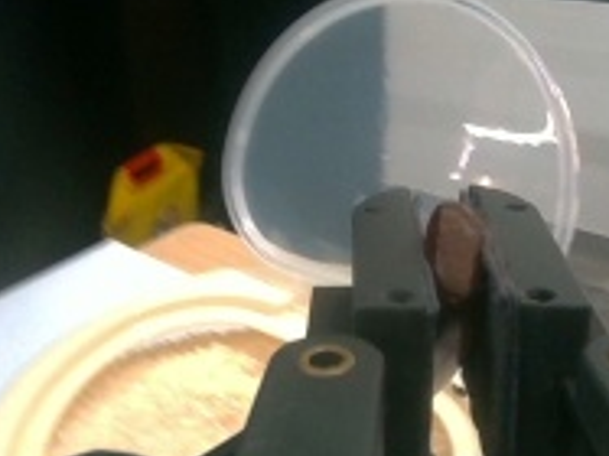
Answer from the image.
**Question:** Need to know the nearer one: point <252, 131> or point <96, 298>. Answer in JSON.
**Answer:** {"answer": "point <252, 131>"}

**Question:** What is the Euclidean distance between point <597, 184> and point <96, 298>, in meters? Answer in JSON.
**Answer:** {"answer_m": 1.495}

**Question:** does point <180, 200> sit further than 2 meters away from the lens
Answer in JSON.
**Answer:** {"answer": false}

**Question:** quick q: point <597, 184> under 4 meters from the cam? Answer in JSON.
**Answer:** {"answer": true}

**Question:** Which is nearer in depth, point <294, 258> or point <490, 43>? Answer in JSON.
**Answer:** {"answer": "point <490, 43>"}

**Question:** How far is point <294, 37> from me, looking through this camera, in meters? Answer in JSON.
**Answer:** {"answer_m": 0.315}

